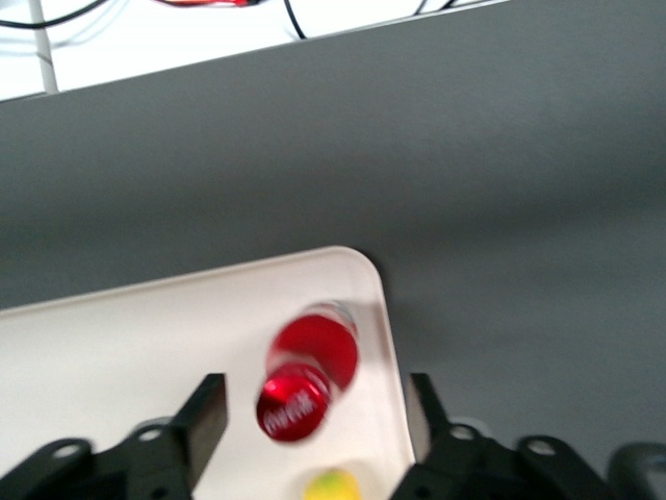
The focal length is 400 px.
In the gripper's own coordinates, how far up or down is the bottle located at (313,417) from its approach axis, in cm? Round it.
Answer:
down: 3 centimeters
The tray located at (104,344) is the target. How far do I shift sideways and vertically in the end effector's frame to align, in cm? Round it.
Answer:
left: 18 centimeters; down: 4 centimeters
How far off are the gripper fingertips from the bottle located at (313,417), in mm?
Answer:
36 millimeters
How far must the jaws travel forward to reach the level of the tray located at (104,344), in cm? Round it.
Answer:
16 centimeters
